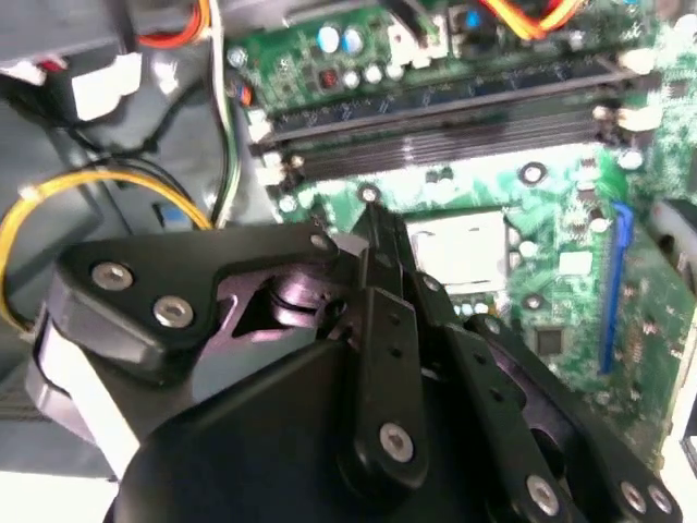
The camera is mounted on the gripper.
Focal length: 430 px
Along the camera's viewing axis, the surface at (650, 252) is one hundred sixty-three millimetres out.
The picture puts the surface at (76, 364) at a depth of sixty-nine millimetres.
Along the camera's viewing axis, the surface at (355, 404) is sixty-eight millimetres out.
